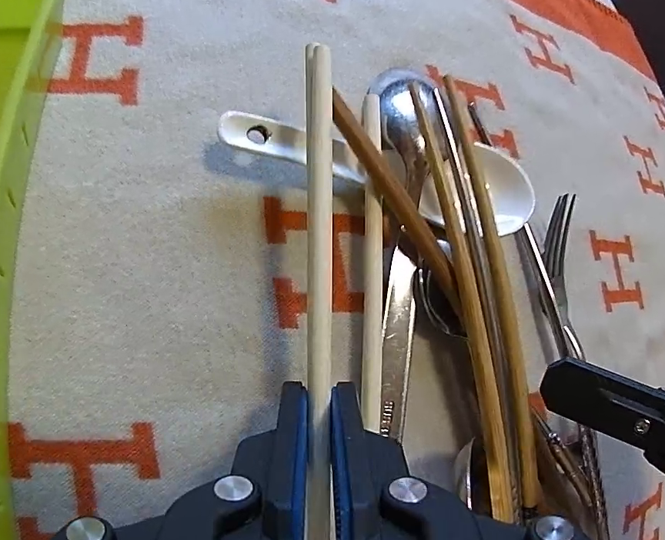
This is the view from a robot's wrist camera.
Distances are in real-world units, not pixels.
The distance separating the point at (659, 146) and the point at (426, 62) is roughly 24 centimeters.
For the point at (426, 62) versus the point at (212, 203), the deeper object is the point at (426, 62).
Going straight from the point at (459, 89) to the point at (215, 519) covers 21 centimeters.
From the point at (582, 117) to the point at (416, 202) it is 18 centimeters.
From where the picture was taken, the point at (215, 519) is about 7 centimeters away.
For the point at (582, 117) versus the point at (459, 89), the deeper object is the point at (582, 117).
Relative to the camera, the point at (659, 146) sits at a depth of 31 centimeters.
